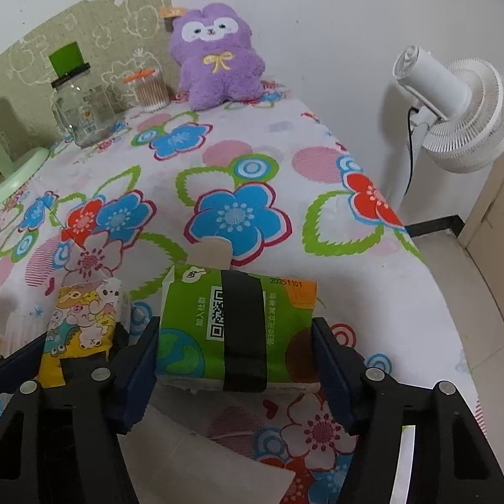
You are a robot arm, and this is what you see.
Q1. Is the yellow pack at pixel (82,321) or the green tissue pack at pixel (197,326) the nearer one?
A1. green tissue pack

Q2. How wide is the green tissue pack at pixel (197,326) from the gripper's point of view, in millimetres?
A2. 62

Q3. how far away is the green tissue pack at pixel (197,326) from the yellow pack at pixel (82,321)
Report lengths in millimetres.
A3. 76

